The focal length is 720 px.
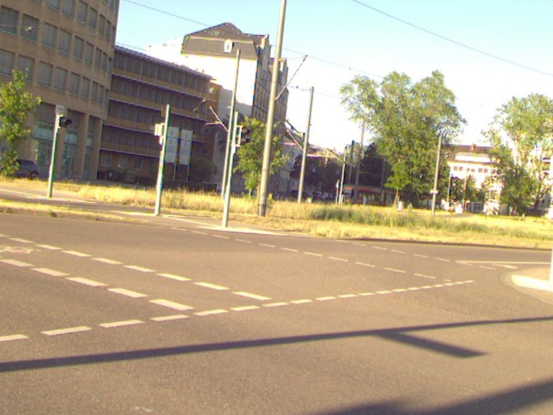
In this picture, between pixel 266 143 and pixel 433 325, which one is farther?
pixel 266 143

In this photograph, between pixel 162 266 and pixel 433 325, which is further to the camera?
pixel 162 266

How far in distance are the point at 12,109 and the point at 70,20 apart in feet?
122

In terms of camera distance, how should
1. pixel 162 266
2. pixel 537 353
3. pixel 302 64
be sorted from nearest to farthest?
1. pixel 537 353
2. pixel 162 266
3. pixel 302 64

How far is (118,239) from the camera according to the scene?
50.4 feet

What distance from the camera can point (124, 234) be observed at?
1680 cm

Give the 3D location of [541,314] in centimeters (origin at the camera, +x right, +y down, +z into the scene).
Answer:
(474, 182, 1290)

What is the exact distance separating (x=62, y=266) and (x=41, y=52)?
60804 mm

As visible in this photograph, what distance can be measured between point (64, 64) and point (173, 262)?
62.3 meters

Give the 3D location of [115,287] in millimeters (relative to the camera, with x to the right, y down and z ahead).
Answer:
(-2026, 962, 9174)

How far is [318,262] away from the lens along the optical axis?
52.9 ft

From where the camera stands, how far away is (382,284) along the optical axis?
13740 millimetres

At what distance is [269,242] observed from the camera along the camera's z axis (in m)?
20.1

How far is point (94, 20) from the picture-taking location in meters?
76.3

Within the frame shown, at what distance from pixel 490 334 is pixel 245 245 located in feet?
31.1

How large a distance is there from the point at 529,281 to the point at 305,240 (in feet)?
22.2

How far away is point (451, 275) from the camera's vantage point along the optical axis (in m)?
17.9

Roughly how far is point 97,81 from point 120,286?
72924 mm

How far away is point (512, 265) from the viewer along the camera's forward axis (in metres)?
24.0

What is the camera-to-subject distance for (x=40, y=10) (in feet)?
216

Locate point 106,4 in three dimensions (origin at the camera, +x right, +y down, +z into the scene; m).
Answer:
(-18.69, -21.56, 79.19)

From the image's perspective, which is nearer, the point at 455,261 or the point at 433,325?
the point at 433,325

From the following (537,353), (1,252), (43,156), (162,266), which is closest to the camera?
(537,353)
